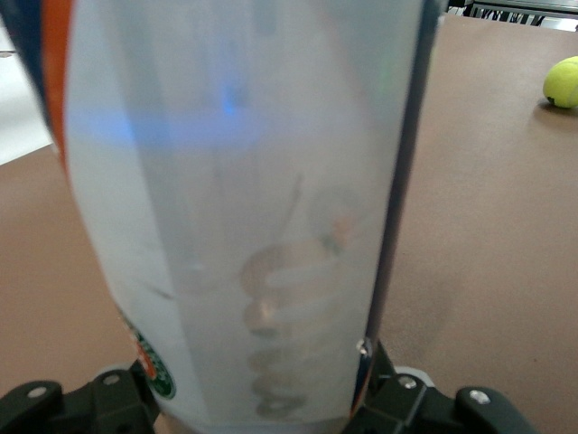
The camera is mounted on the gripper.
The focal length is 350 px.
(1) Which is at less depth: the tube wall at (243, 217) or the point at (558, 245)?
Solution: tube wall at (243, 217)
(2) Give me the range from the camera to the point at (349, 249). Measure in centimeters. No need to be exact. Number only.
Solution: 8
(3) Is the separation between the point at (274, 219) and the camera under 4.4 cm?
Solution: Nope.
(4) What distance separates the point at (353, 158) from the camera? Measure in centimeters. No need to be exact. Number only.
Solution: 7
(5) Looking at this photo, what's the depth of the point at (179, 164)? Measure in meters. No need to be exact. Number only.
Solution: 0.06
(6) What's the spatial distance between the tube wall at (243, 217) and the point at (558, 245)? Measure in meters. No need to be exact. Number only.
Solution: 0.32
